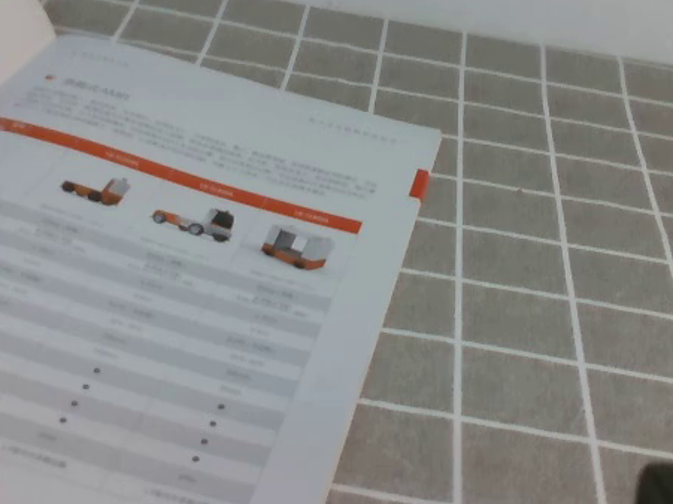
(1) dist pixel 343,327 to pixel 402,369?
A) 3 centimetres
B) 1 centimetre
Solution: A
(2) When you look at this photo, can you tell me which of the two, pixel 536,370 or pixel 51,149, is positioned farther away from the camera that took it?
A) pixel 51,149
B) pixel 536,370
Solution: A
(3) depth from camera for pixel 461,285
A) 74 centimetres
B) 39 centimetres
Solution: B
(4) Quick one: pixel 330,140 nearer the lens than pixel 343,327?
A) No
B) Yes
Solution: A
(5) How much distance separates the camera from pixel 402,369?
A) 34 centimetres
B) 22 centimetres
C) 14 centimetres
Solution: A
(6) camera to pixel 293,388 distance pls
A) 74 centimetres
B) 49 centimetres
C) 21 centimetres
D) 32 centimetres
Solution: D
